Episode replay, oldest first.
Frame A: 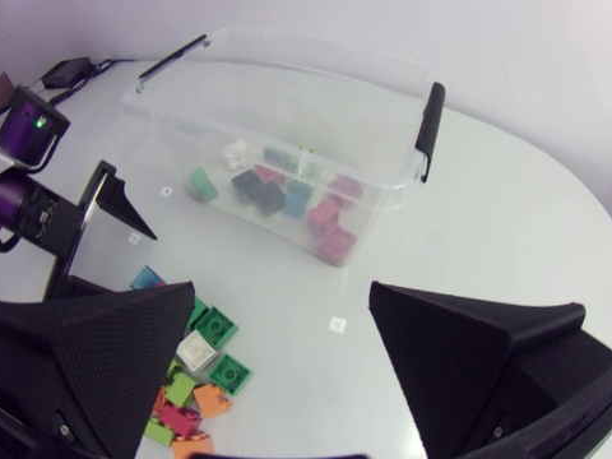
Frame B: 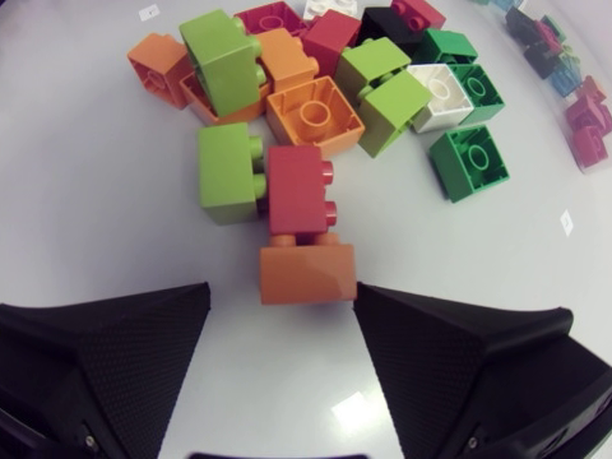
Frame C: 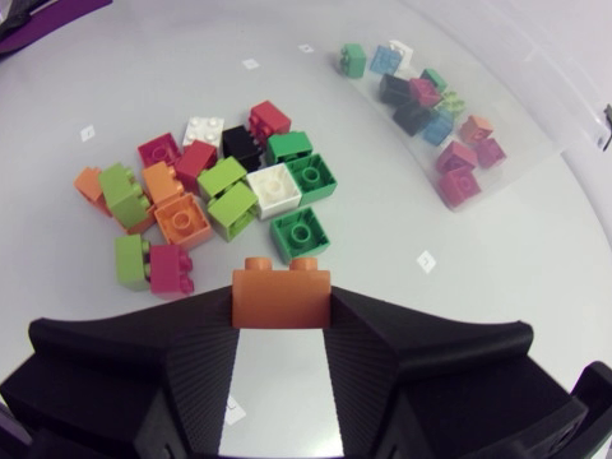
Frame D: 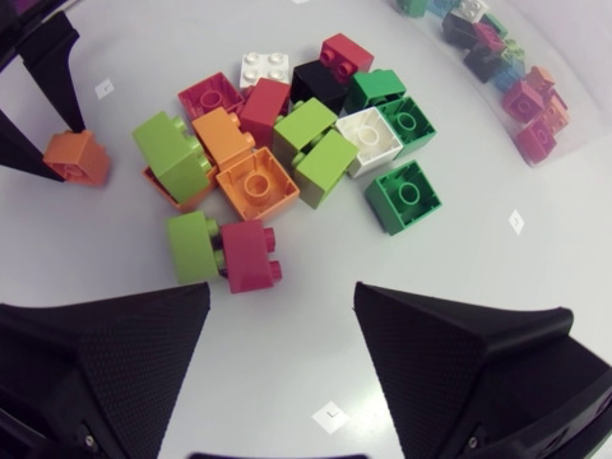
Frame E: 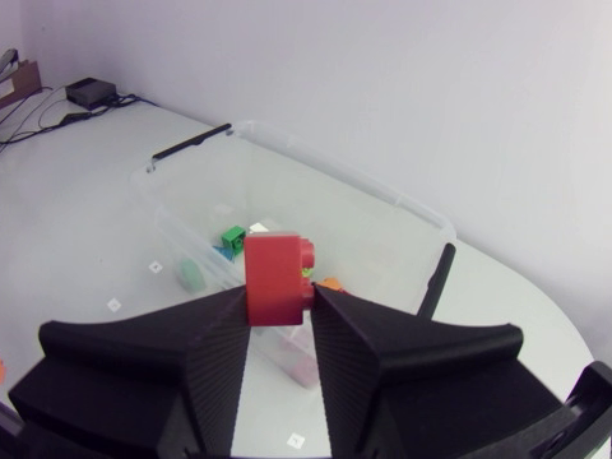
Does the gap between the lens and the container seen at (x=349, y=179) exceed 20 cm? Yep.
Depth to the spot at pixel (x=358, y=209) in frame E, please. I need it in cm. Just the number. 31.7
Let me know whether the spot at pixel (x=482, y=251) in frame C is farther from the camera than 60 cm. Nope.
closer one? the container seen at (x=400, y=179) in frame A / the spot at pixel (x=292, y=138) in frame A container seen at (x=400, y=179) in frame A
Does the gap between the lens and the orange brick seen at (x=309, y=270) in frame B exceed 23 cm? Nope.
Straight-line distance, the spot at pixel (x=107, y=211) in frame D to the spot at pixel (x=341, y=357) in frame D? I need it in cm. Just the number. 16.6
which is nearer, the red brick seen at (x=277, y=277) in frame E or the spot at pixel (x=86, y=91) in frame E red brick seen at (x=277, y=277) in frame E
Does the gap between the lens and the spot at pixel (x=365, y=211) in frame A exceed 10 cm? Yep.
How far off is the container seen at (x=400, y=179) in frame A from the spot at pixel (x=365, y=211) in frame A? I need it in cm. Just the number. 4.5
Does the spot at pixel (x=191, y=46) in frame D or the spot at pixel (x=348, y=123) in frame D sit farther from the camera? spot at pixel (x=191, y=46) in frame D
